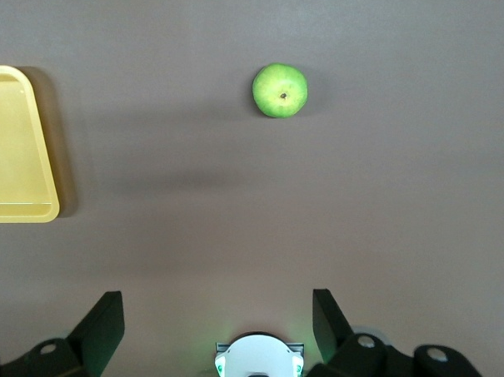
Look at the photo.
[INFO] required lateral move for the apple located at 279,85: right
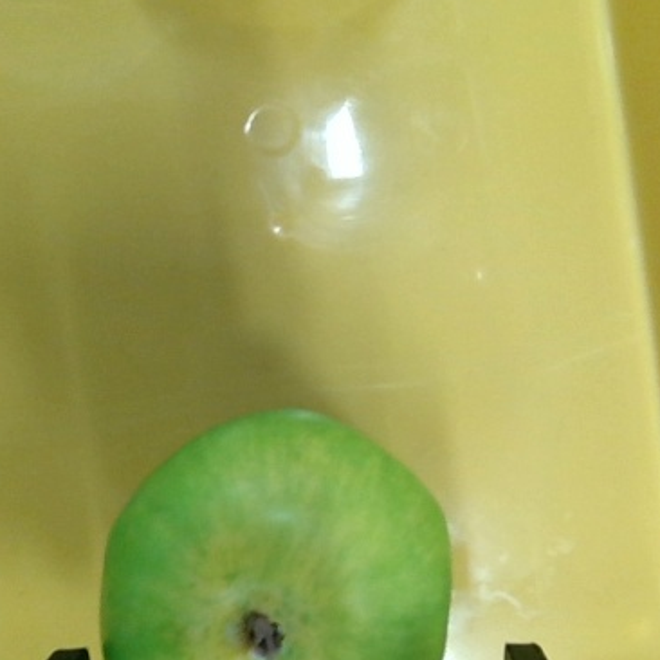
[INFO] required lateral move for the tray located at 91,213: left
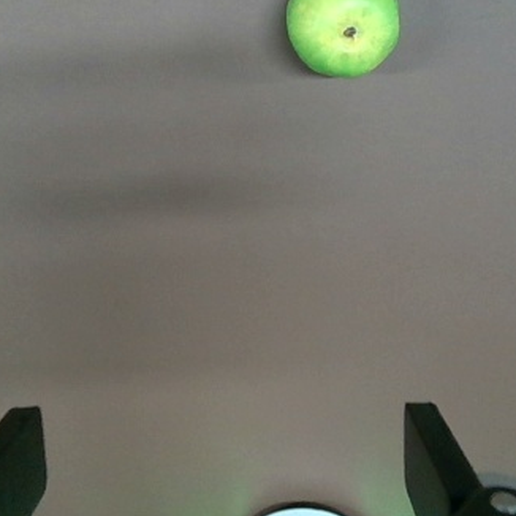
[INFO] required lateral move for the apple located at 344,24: right
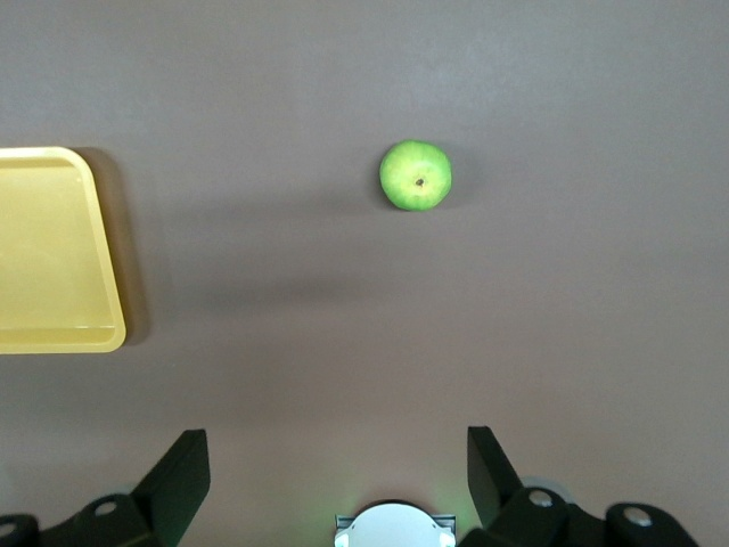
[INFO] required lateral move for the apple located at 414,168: right
